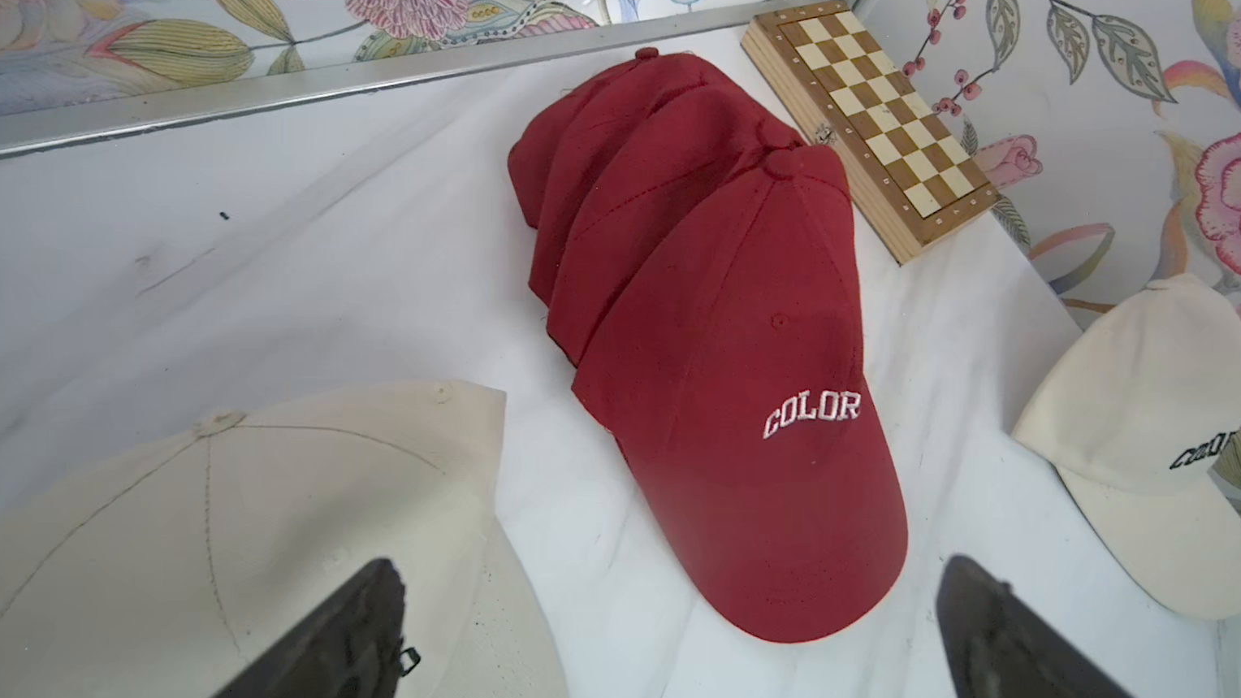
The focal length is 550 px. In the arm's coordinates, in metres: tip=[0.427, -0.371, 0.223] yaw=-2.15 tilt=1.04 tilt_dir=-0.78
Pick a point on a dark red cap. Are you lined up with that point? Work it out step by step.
Dark red cap: at (553, 173)
Spot straight below the gripper: (538, 615)
Offset right in the image: about -0.024 m (as if seen from straight overhead; perspective puts the point's pixel right of the landing spot)
Offset up in the image: about 0.195 m
Image right, in the arm's axes = (cos(yaw), sin(yaw)) = (cos(-2.15), sin(-2.15)) = (-0.547, -0.837)
Image up, in the arm's axes = (-sin(yaw), cos(yaw)) = (0.837, -0.547)
Move = offset right * image right + offset up * image up = -0.024 * (-0.547, -0.837) + 0.195 * (0.837, -0.547) = (0.176, -0.087) m
Target = tip + move = (0.427, -0.371) + (0.176, -0.087) = (0.603, -0.458) m
Distance to move = sqrt(0.176^2 + (-0.087)^2) = 0.196 m
Lined up (within 0.02 m)? 0.196 >= 0.02, so no
